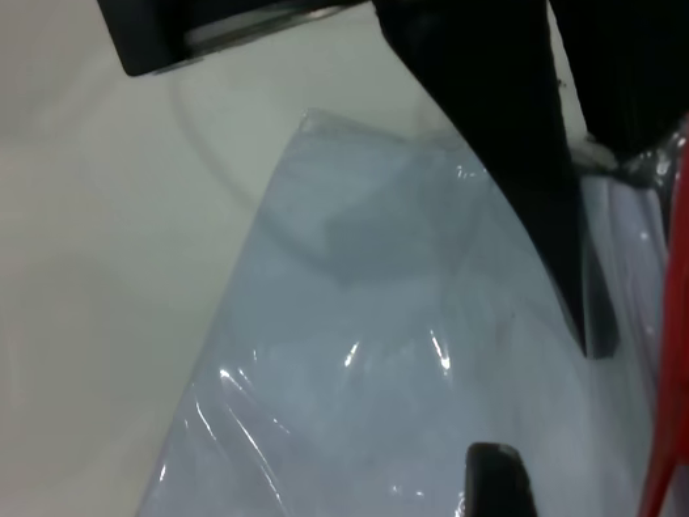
Quick one: depth of the spot at 206,318, in inches? -> 11.8
Compute the norm of the vector from the spot at 68,509 to the spot at 105,56. Use inches. -> 7.4
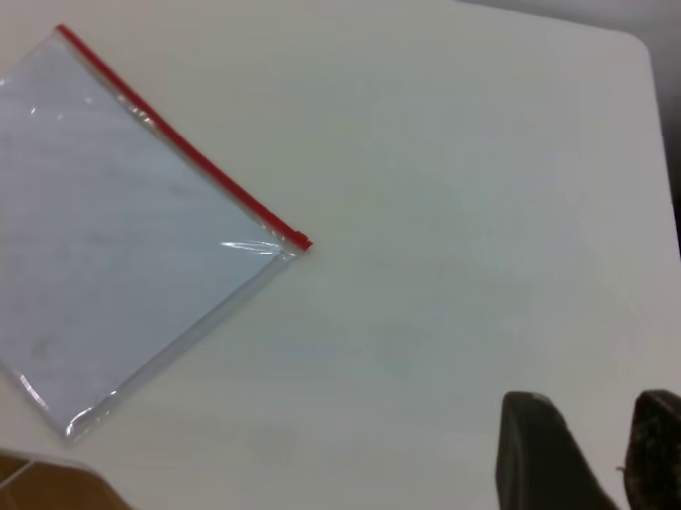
Quick one: depth of the spot at 519,240, in inches? -> 22.4
Compute the norm of the vector from the spot at 627,65 to the spot at 519,240. Use inches. -> 11.0
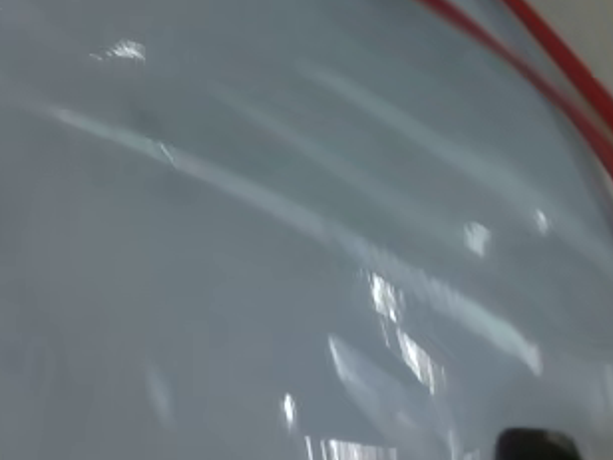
Quick one: depth of the spot at 22,429, in inches? -> 12.5
Compute the norm of the vector from the spot at 118,429 to the spot at 146,297. Use inches. -> 1.3
